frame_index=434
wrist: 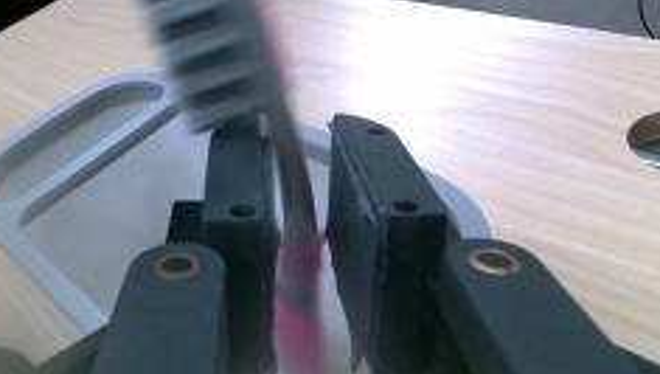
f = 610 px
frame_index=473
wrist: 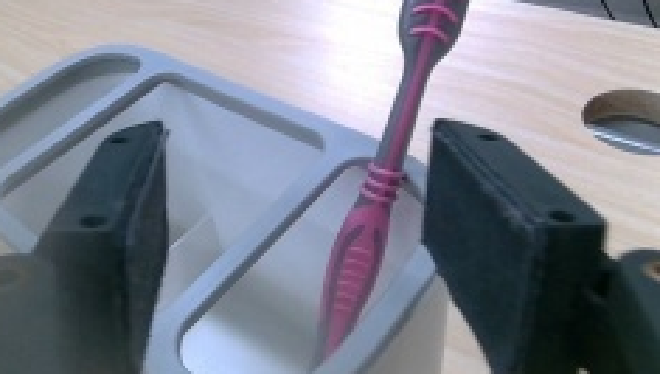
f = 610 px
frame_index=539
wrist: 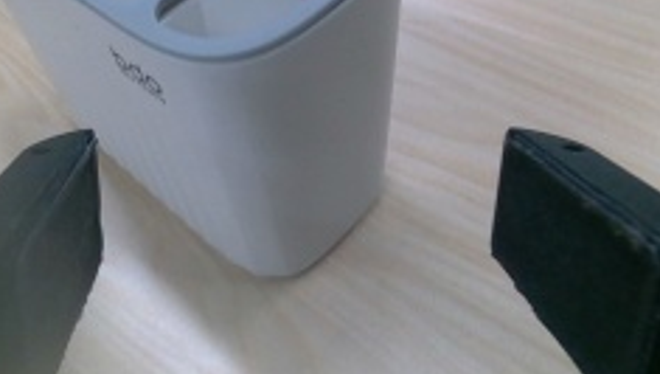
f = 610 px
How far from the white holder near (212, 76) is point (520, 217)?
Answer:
about 6.9cm
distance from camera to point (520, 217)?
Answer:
about 9.8cm
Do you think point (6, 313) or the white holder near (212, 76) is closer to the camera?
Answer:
point (6, 313)
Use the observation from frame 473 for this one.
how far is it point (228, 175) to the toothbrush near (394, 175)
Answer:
about 9.5cm
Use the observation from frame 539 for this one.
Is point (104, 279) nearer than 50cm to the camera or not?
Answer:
yes
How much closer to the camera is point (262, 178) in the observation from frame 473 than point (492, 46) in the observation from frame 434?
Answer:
19.0cm
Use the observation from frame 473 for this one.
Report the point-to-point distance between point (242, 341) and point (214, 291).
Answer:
about 12.9cm
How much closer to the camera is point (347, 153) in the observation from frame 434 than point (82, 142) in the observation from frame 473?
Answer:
8.7cm
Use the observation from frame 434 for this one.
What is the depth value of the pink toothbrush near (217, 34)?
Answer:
about 8.9cm
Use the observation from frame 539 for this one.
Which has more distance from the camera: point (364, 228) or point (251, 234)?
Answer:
point (364, 228)
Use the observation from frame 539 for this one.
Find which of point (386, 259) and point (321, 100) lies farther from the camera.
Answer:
point (386, 259)
